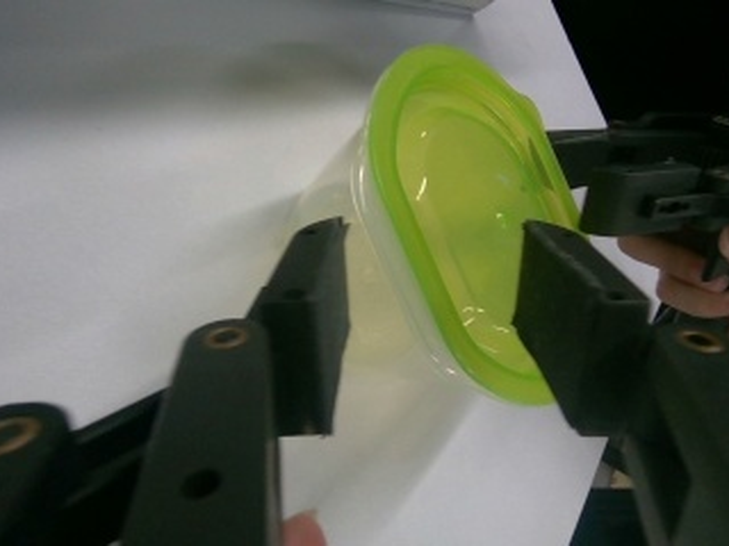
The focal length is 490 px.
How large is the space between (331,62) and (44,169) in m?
0.12

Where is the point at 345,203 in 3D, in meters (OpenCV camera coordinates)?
(-0.007, -0.025, 0.179)

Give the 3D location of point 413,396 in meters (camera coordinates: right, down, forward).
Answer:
(0.018, 0.045, 0.177)

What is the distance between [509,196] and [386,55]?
11.2 centimetres

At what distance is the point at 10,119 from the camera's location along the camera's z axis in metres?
0.12

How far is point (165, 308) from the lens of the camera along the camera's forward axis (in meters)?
0.13

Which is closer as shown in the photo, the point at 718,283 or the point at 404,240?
the point at 404,240

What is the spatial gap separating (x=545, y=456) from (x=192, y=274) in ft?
0.58

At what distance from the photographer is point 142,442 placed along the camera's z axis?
71 mm

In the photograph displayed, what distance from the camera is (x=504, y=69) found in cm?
32.4

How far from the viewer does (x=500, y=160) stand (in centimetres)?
15.8

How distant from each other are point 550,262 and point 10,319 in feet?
0.36

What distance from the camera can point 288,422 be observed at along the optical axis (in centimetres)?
8.3

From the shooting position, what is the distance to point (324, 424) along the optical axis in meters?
0.08

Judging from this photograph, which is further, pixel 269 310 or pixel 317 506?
pixel 317 506

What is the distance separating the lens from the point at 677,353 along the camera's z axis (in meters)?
0.07

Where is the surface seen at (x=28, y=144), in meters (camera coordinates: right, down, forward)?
(-0.077, -0.030, 0.118)

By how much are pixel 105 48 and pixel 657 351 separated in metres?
0.15

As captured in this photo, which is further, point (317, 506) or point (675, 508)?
point (317, 506)

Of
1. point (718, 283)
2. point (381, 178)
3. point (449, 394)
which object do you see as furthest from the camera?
point (718, 283)

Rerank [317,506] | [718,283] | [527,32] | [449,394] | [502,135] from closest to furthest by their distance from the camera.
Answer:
[317,506] < [502,135] < [449,394] < [718,283] < [527,32]

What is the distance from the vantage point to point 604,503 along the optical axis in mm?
240

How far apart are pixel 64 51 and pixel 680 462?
15.9cm
